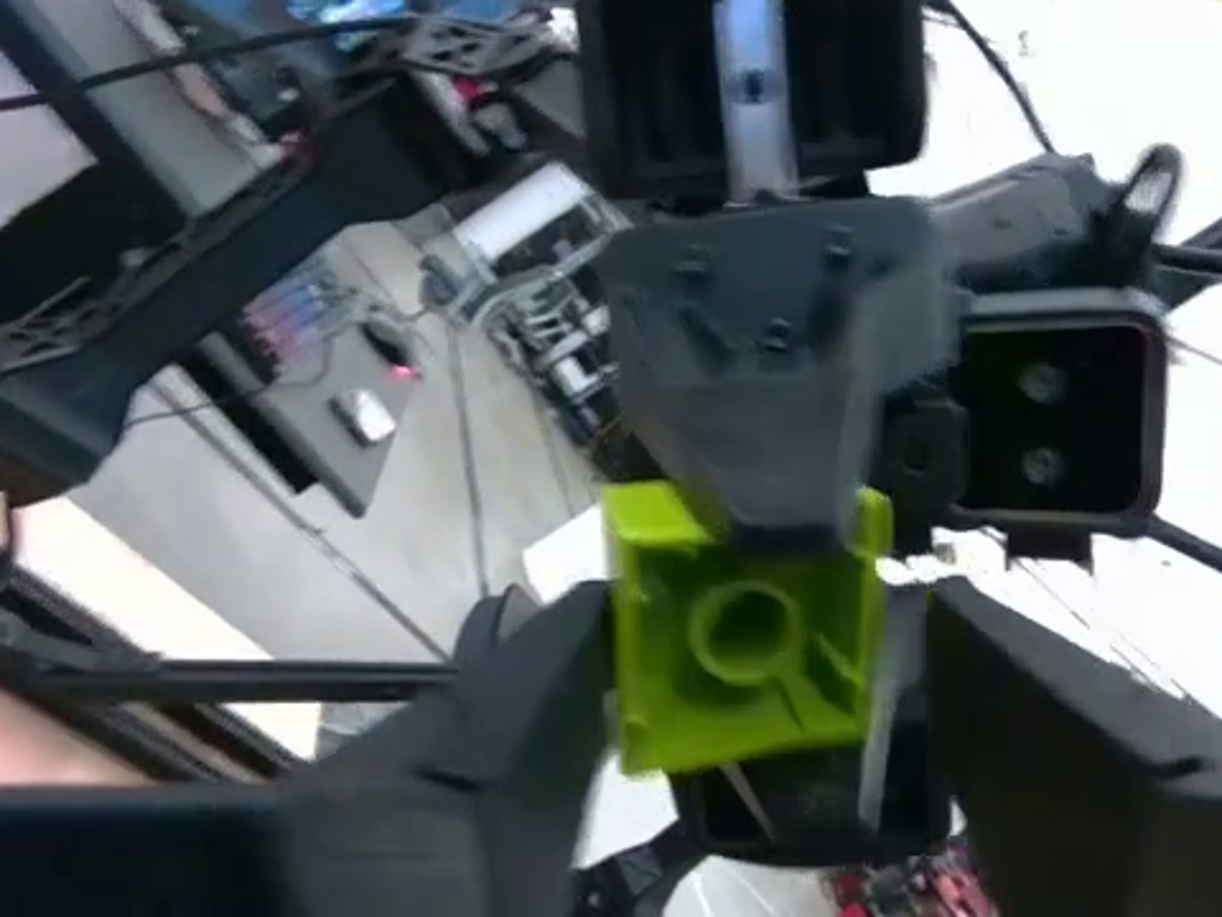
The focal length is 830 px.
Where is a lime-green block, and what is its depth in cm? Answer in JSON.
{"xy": [747, 627], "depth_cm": 10.0}
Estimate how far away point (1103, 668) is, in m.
0.077
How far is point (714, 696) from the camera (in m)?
0.101
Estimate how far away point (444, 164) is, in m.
0.453
